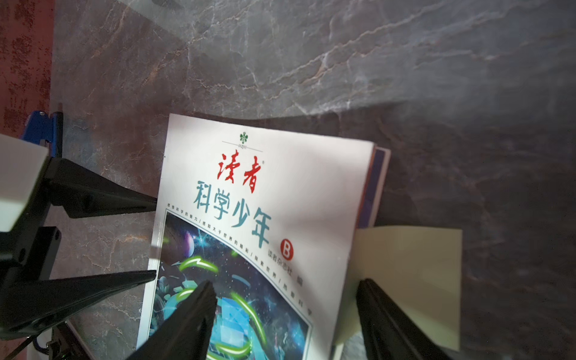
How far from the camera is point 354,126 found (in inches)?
4.56

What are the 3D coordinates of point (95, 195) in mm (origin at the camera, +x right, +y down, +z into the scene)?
(-161, 12, 166)

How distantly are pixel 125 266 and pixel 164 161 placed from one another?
0.148 m

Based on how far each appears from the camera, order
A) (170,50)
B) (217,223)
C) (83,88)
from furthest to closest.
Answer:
(83,88), (170,50), (217,223)

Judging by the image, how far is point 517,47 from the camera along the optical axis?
0.280 feet

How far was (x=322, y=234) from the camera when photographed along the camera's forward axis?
0.359 ft

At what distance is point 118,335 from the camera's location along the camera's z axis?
0.255 m

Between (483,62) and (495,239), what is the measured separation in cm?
7.2

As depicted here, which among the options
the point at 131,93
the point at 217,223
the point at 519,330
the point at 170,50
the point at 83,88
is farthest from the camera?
the point at 83,88

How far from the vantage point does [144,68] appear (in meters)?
0.229

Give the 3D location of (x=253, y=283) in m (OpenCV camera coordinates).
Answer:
(-0.024, 0.066, 0.141)

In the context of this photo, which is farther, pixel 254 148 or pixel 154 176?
pixel 154 176

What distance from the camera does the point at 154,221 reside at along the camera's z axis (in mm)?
202

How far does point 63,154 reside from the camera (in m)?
0.365

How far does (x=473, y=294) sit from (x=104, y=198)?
0.837 ft

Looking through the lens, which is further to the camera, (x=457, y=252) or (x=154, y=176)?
(x=154, y=176)

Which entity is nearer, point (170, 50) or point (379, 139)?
point (379, 139)

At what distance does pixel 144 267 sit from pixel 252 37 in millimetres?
247

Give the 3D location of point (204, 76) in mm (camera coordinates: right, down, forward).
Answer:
(-74, -86, 178)

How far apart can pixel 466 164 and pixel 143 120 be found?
0.288 m

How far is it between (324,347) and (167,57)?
0.268 metres

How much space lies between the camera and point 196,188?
17.4 centimetres

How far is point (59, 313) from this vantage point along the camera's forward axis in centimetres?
12.9
